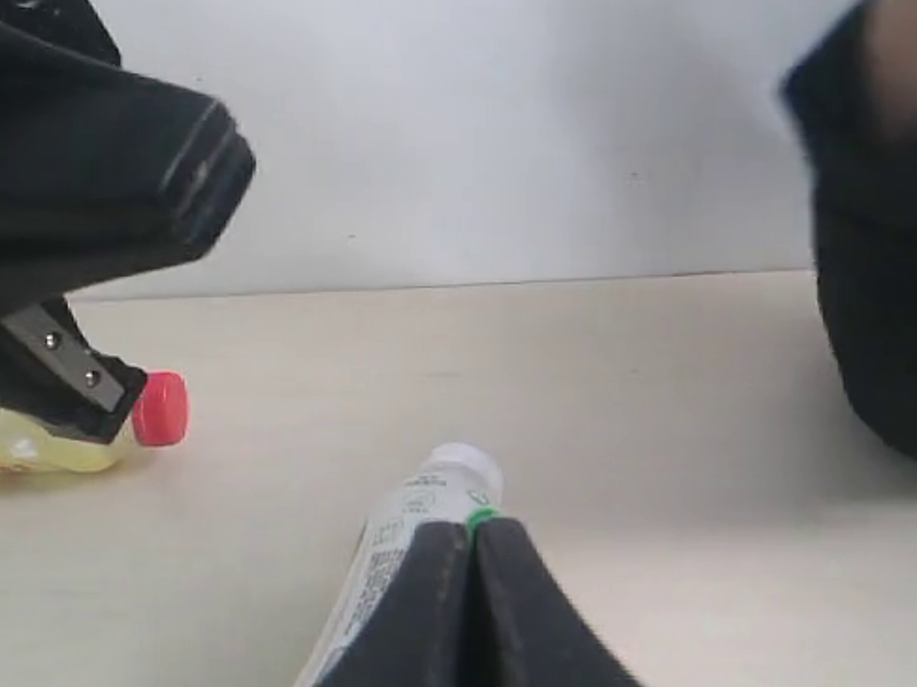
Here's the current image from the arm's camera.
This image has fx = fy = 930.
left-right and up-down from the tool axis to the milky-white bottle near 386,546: left 3 cm, then down 12 cm
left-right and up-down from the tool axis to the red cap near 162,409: left 16 cm, then down 14 cm
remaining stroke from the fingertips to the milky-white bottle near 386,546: 20 cm
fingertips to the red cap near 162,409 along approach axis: 35 cm
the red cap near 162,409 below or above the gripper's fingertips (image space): above
